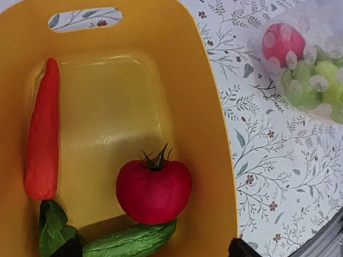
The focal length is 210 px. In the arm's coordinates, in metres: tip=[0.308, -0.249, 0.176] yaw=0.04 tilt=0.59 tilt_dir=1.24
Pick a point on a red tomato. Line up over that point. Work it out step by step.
Red tomato: pixel (154, 191)
Going straight down, the gripper lands at: (129, 207)
Error right in the picture ~ 0.022 m
Error up in the picture ~ 0.018 m
Picture right, in the arm's axes = (cos(yaw), sin(yaw)) = (cos(0.04), sin(0.04)) = (0.999, 0.040)
Picture up, in the arm's axes = (-sin(yaw), cos(yaw)) = (-0.040, 0.999)
Move = error right * picture right + error up * picture up = 0.022 * (0.999, 0.040) + 0.018 * (-0.040, 0.999) = (0.021, 0.019) m
Target = tip + move = (0.308, -0.249) + (0.021, 0.019) = (0.329, -0.230) m
Length of the move = sqrt(0.021**2 + 0.019**2) = 0.028 m
Lined up already (within 0.02 m)? 0.028 >= 0.02, so no
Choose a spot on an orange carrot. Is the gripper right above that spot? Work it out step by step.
Orange carrot: pixel (43, 131)
Going straight down, the gripper lands at: (129, 207)
Error right in the picture ~ -0.094 m
Error up in the picture ~ 0.079 m
Picture right, in the arm's axes = (cos(yaw), sin(yaw)) = (cos(0.04), sin(0.04)) = (0.999, 0.040)
Picture up, in the arm's axes = (-sin(yaw), cos(yaw)) = (-0.040, 0.999)
Move = error right * picture right + error up * picture up = -0.094 * (0.999, 0.040) + 0.079 * (-0.040, 0.999) = (-0.097, 0.075) m
Target = tip + move = (0.308, -0.249) + (-0.097, 0.075) = (0.211, -0.174) m
Length of the move = sqrt((-0.097)**2 + 0.075**2) = 0.123 m
Lined up (within 0.02 m)? 0.123 >= 0.02, so no
